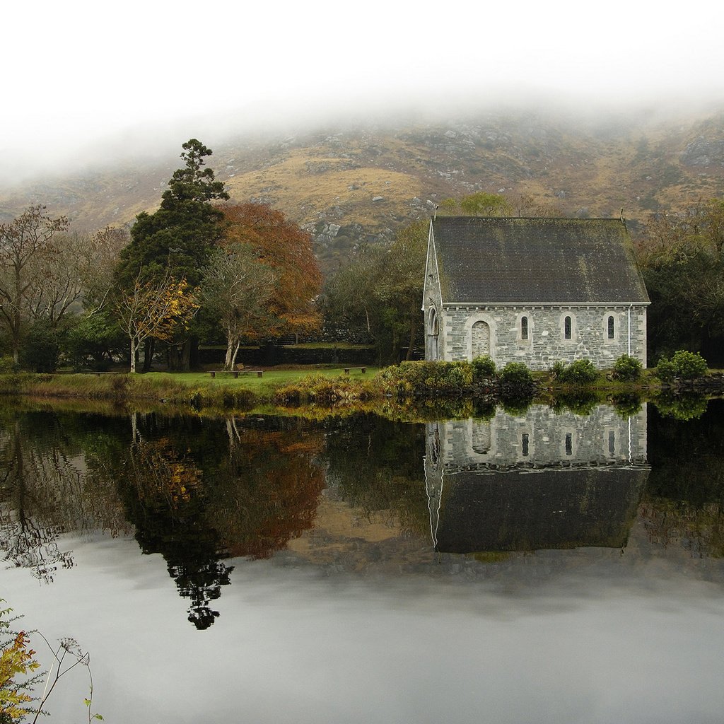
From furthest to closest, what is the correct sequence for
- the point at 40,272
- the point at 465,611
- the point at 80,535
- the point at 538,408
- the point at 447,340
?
the point at 40,272, the point at 447,340, the point at 538,408, the point at 80,535, the point at 465,611

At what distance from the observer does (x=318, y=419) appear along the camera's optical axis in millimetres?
30516

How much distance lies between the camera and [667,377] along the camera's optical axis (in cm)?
3975

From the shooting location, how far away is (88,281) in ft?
183

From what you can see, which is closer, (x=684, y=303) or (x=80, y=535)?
(x=80, y=535)

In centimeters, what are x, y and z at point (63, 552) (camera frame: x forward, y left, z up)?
(1323, 550, -352)

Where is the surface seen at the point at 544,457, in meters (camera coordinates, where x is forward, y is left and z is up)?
(19.91, -5.07, -2.64)

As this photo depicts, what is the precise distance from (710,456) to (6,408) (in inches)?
1405

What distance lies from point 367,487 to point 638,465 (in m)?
7.12

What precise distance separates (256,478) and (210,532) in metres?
4.61

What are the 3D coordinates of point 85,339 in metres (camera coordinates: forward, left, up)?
(49.34, 19.00, 1.53)

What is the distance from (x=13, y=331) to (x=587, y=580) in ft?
156

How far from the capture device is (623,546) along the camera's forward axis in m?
12.1

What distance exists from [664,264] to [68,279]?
1599 inches

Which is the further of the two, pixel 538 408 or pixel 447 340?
pixel 447 340

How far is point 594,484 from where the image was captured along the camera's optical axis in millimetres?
16375

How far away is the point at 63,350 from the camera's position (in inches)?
2023

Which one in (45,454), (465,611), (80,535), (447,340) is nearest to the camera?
(465,611)

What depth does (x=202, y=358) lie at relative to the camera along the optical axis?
5588 centimetres

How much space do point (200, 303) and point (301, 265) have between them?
1120cm

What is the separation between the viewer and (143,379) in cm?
4225

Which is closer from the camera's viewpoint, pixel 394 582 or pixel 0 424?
pixel 394 582

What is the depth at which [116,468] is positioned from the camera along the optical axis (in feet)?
67.9
